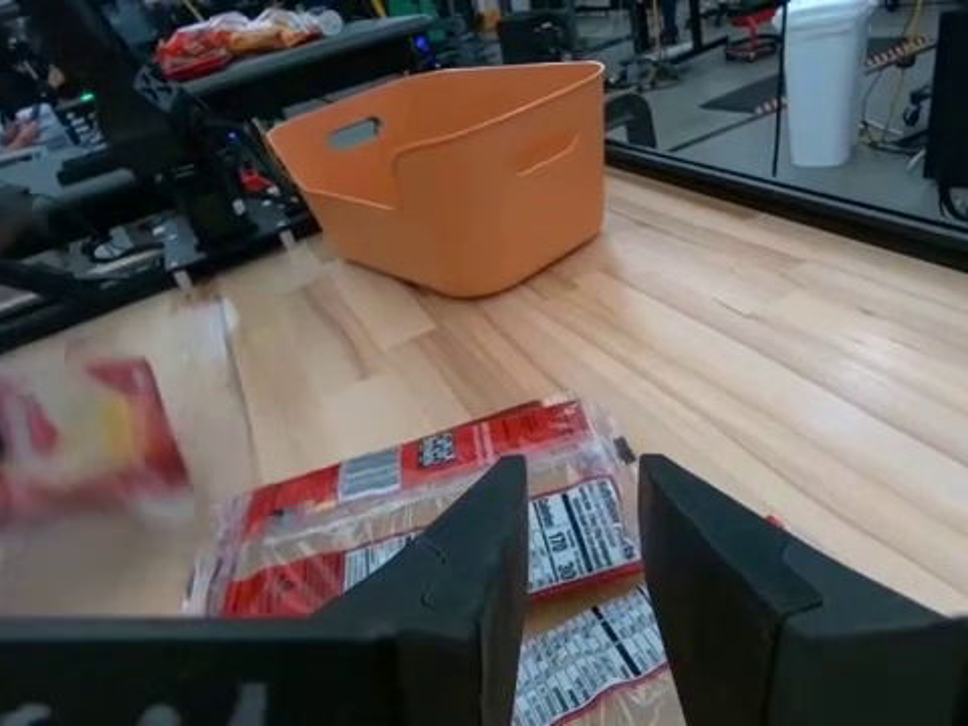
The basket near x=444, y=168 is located 35 centimetres from the end effector's fingertips.
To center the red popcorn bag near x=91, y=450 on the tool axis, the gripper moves 21 centimetres left and 9 centimetres down.
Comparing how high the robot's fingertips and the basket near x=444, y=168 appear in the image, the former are lower.
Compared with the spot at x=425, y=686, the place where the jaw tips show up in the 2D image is higher.
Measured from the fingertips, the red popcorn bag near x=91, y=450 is 29 centimetres away.
